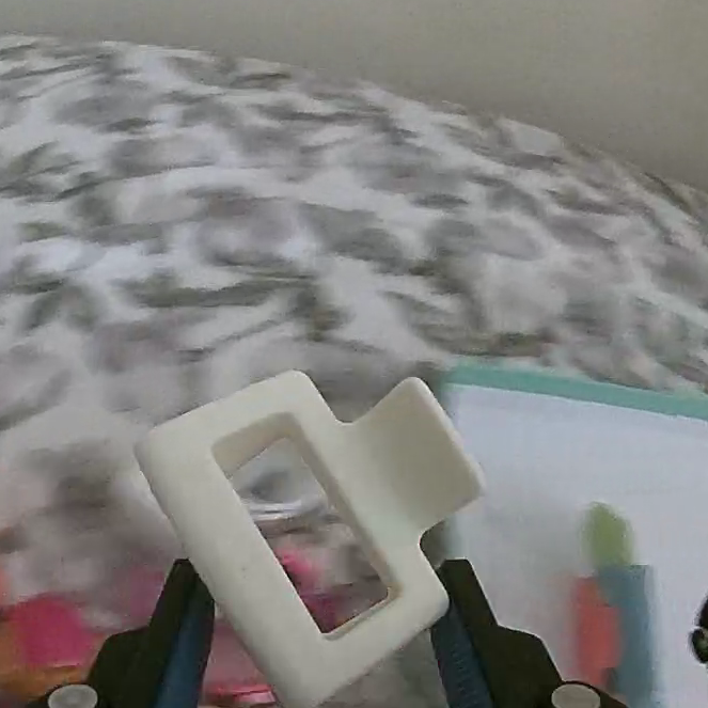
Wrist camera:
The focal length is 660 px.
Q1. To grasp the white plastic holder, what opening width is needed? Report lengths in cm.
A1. Close to 4.8 centimeters.

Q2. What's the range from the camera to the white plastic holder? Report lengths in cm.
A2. I'd estimate 11.1 centimeters.

